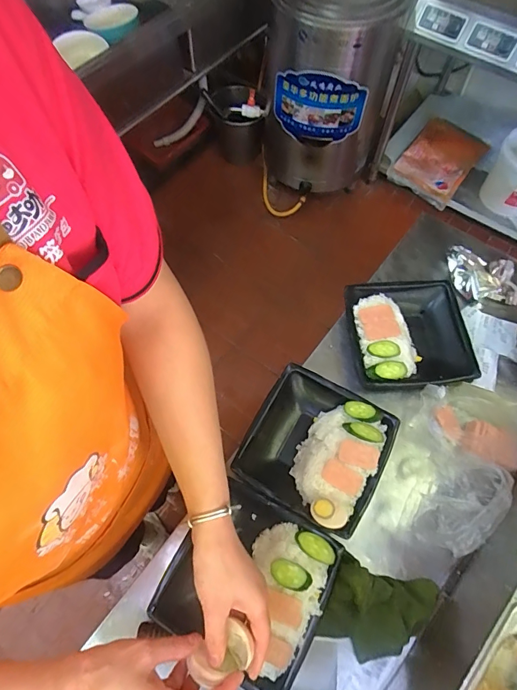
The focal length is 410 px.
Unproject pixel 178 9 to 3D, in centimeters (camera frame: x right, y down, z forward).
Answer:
(-26.3, -109.9, 132.9)

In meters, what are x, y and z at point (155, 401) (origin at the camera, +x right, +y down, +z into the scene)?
(-0.104, 0.057, 0.410)

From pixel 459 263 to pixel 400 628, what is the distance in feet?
2.140

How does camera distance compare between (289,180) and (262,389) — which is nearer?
(262,389)

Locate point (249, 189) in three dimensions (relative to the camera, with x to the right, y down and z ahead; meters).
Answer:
(-0.041, -0.728, 1.902)

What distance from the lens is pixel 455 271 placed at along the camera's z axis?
822mm

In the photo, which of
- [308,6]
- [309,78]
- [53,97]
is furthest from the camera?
[309,78]

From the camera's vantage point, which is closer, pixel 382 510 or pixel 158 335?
pixel 158 335

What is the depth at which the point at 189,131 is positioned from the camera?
188.1 cm

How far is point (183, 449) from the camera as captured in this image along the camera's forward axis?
1.329 ft

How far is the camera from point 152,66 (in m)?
1.464

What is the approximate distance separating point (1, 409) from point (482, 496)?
2.111 feet

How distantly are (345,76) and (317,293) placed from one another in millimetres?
763

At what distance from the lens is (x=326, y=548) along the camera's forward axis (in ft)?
1.851

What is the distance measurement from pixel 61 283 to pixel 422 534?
1.908 ft

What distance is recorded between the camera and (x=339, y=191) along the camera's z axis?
6.287 ft

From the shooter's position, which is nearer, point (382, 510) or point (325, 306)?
point (382, 510)

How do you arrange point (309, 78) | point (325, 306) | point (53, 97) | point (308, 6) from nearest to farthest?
point (53, 97) < point (308, 6) < point (309, 78) < point (325, 306)

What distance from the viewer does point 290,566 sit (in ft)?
1.803

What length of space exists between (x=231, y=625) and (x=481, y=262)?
31.13 inches

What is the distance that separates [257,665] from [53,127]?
48.9cm

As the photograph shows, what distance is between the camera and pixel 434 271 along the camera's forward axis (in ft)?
2.800

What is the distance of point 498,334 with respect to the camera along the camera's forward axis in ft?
2.582
